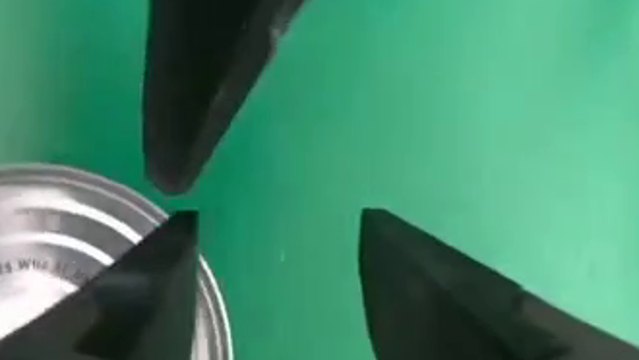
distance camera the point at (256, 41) About 12.1 cm from the camera.
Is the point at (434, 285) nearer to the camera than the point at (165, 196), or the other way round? Looks like the point at (434, 285).
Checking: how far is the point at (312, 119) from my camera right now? I'd say 20.6 cm.
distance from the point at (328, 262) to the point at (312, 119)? ~4.8 cm
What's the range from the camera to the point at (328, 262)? The camera is 18.8 cm from the point at (328, 262).
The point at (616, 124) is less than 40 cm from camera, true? yes
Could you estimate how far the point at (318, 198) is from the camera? It's 19.5 cm away.
